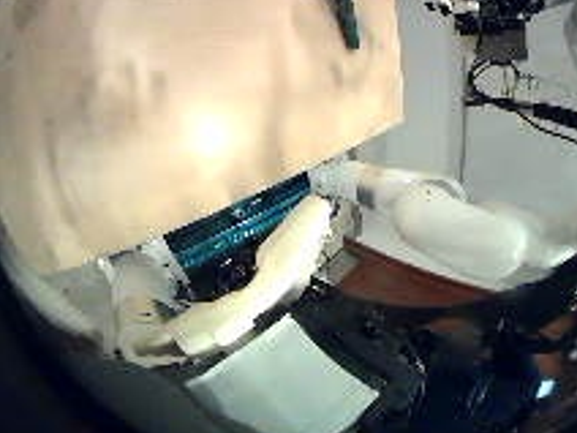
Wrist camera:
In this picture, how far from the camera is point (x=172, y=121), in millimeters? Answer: 250mm
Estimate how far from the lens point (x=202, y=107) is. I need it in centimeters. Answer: 26.2cm
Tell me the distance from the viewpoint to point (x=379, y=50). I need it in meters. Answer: 0.392m
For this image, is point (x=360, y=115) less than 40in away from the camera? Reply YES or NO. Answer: YES
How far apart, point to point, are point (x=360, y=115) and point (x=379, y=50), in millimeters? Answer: 212mm
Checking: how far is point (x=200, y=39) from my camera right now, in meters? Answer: 0.209m
